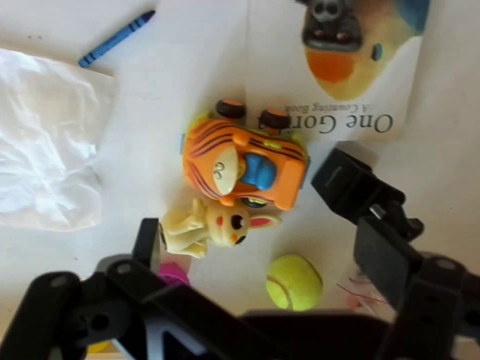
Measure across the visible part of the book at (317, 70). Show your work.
Actual size ≈ 15.2 cm
Endpoints: (248, 70), (414, 70)
Size in the image = 414 - 248 = 166 px
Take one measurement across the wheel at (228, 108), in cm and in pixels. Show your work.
Actual size ≈ 2.7 cm
Endpoints: (216, 107), (245, 111)
Size in the image = sqrt((245 - 216)^2 + (111 - 107)^2) = 29 px
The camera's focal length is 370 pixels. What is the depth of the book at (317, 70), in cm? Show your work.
Depth = focal length * actual size / size in the image = 370 * 15.2 / 166 = 33.9 cm
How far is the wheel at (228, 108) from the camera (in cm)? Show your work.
Depth = focal length * actual size / size in the image = 370 * 2.7 / 29 = 34.4 cm
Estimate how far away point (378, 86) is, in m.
0.345
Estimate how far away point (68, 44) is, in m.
0.338
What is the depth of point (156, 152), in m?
0.384
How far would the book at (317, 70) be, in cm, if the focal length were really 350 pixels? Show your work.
Depth = focal length * actual size / size in the image = 350 * 15.2 / 166 = 32.0 cm
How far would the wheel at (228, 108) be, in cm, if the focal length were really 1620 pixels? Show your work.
Depth = focal length * actual size / size in the image = 1620 * 2.7 / 29 = 150.8 cm
